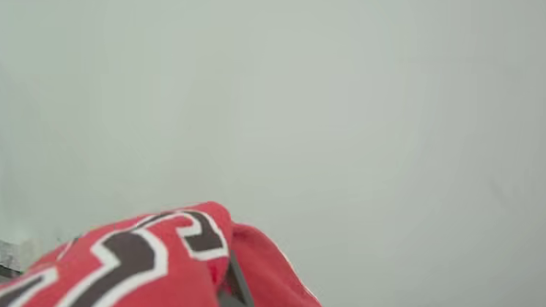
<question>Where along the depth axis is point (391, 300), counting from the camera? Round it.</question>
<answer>65 cm, roughly.</answer>
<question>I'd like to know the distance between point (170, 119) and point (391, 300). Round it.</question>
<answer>53 cm or so.</answer>
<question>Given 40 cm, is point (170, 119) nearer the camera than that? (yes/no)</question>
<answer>No.</answer>
